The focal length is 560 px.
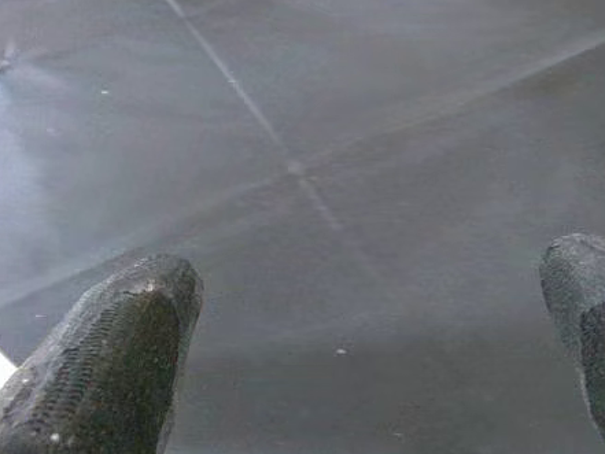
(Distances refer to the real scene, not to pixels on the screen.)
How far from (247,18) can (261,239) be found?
9.20 inches

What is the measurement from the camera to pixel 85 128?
36.5 centimetres

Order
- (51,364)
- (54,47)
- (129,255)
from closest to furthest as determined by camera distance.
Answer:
(51,364)
(129,255)
(54,47)

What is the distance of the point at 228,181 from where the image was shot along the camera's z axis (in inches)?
11.95

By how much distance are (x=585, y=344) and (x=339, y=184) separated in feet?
0.680

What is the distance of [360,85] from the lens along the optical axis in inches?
13.43

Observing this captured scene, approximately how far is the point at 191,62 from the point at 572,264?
1.172 ft

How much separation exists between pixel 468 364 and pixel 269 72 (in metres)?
0.241

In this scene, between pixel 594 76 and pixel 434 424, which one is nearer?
pixel 434 424

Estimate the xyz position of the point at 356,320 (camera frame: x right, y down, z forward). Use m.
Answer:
(0.022, 0.038, 0.229)

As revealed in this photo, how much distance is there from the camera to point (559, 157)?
268mm

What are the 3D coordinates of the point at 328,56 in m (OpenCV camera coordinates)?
(0.018, -0.115, 0.372)

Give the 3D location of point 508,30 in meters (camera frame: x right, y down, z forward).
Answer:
(0.135, -0.129, 0.354)

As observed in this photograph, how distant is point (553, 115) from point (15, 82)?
14.81 inches

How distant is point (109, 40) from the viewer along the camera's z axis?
1.461 feet

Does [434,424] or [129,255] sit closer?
[434,424]

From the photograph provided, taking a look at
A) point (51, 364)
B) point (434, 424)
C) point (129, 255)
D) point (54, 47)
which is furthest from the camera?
point (54, 47)

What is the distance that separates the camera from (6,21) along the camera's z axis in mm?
506

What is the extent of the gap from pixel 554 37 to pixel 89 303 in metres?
0.348

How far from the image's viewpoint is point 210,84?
1.228 feet

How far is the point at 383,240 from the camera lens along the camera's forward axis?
0.254m

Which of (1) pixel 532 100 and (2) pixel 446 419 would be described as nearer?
(2) pixel 446 419

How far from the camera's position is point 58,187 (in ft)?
1.079
